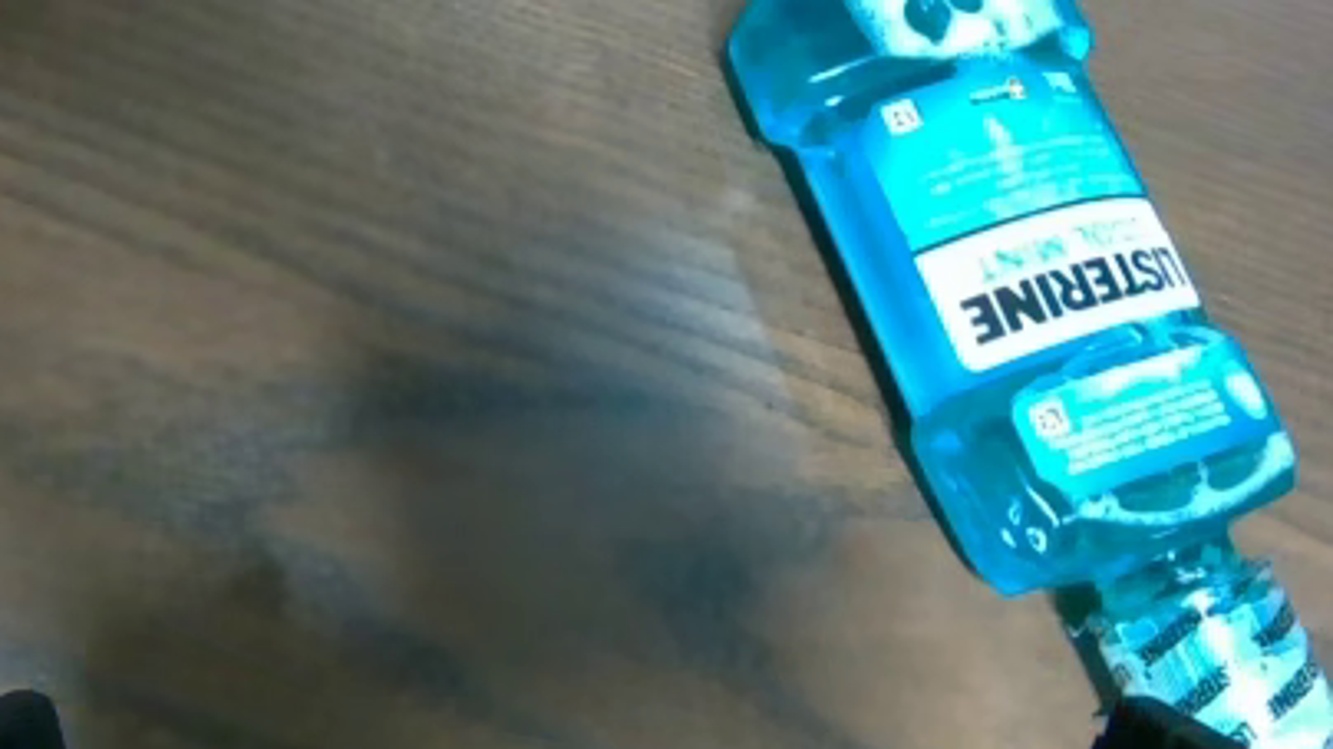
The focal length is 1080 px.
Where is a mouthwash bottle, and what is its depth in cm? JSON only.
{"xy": [1100, 440], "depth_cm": 18.6}
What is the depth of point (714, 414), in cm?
21.1
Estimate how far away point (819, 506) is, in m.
0.21
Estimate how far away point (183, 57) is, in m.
0.21
